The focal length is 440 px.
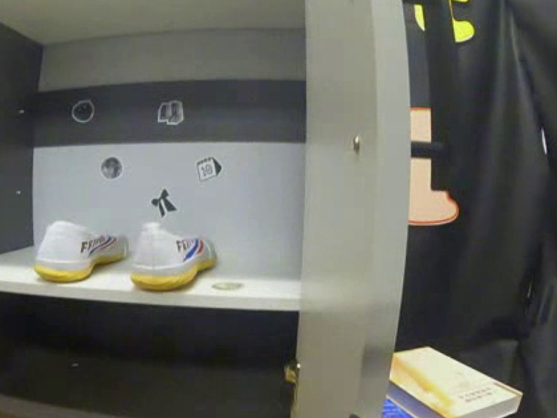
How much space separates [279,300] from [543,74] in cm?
93.7

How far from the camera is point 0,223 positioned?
0.582 m

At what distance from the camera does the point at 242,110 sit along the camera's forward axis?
69.1cm

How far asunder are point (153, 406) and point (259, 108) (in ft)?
1.780

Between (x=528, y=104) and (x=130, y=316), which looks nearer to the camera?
(x=130, y=316)

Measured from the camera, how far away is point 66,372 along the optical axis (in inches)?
21.83

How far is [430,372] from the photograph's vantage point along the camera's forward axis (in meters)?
0.734

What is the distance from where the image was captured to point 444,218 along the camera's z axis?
99.0cm

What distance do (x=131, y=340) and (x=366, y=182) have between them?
2.086 feet

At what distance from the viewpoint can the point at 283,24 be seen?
0.665 meters

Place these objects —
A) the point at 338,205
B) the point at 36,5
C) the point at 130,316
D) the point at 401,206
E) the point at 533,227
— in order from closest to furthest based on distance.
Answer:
the point at 401,206, the point at 338,205, the point at 36,5, the point at 130,316, the point at 533,227

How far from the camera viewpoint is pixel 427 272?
3.267ft

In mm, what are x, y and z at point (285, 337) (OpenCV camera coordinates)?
(15, 247, 694)

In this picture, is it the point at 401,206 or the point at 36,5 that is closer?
the point at 401,206

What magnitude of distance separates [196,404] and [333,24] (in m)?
0.524

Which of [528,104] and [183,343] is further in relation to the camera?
[528,104]

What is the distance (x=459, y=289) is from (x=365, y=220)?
0.932m

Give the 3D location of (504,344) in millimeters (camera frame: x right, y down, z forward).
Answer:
(620, 391, 978)

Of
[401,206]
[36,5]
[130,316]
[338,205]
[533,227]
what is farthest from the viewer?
[533,227]

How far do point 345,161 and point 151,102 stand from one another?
0.542 metres

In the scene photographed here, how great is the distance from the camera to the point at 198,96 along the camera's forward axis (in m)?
0.689

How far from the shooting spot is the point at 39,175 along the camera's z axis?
68.7 cm

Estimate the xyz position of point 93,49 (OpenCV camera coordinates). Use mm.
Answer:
(-330, -342, 682)
